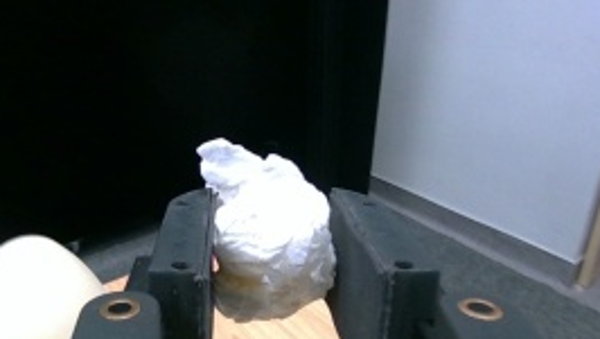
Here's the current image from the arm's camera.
How far does the camera sit from the point at (100, 181)?
1.40 m
In this picture, how far from the camera is the paper ball near (267, 227)?
0.10 m
depth of the point at (544, 245)
1.54 m
Would you say the point at (165, 148) is behind the point at (131, 3), depth-wise, from the camera's view? Reply YES or NO.
YES
I'd like the distance from the camera to the point at (470, 281).
1.53 m
